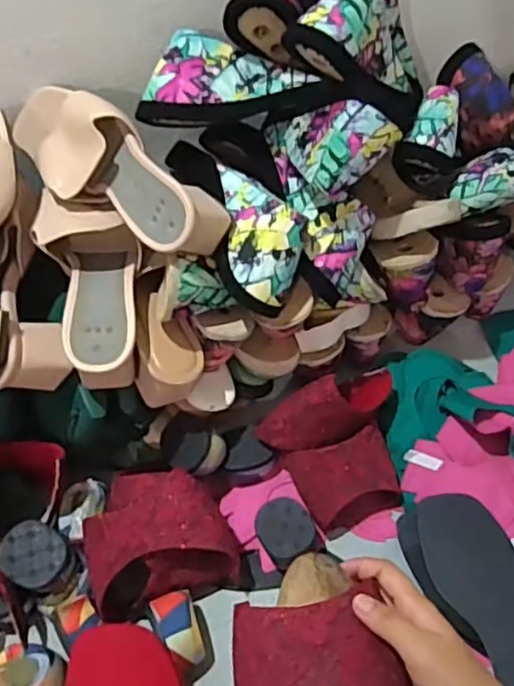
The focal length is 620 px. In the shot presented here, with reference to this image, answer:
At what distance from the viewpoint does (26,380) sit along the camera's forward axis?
57.4 cm

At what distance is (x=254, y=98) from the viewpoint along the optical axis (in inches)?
22.63

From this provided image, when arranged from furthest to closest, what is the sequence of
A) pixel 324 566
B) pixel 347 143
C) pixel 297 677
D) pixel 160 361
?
pixel 160 361 → pixel 347 143 → pixel 324 566 → pixel 297 677

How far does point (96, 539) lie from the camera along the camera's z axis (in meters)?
0.58

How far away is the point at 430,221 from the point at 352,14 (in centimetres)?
18.5

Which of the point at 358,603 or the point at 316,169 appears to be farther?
the point at 316,169

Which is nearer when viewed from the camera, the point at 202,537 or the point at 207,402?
the point at 202,537

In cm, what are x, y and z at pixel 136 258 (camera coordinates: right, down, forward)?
(-10.7, -7.7, 58.5)

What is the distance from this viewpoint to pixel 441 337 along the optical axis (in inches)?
29.55

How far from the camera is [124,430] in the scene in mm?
690

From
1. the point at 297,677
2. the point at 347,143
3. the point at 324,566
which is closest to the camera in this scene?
the point at 297,677

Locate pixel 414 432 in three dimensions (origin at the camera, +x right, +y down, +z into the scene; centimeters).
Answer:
(17.0, 9.4, 65.3)

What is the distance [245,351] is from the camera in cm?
62.8

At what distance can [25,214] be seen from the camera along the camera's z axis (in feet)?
1.93

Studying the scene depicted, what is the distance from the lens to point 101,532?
0.58 meters

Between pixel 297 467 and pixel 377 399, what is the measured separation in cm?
10.9

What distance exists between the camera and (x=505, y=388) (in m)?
0.69

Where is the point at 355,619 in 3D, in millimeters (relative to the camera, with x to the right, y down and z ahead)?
(65, 176, 400)

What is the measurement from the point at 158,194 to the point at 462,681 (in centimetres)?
41.2

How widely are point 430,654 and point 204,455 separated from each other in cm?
29.9

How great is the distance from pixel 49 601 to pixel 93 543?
68 millimetres

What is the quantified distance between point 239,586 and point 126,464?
0.613ft

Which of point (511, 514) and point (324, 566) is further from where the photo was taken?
point (511, 514)
